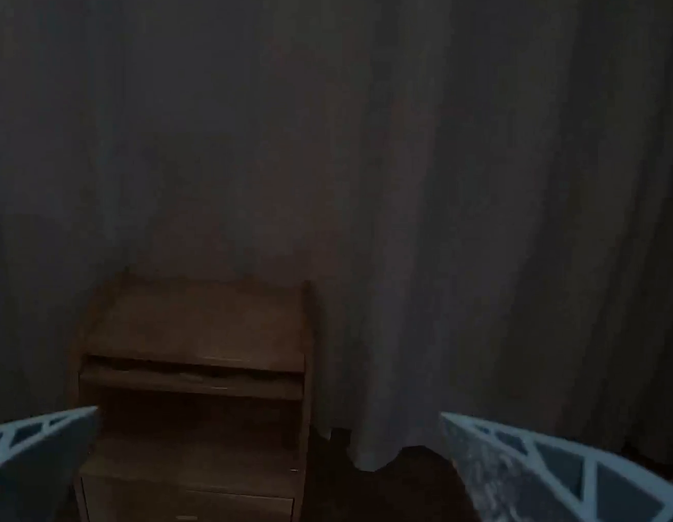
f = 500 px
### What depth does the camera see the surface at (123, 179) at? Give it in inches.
35.7

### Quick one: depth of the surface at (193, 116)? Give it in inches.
34.6

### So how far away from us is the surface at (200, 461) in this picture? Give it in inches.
33.5

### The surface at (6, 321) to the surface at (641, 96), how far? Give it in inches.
50.8

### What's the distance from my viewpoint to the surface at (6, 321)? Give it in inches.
37.4

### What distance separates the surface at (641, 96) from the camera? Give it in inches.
33.4

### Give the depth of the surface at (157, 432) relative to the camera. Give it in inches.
35.3

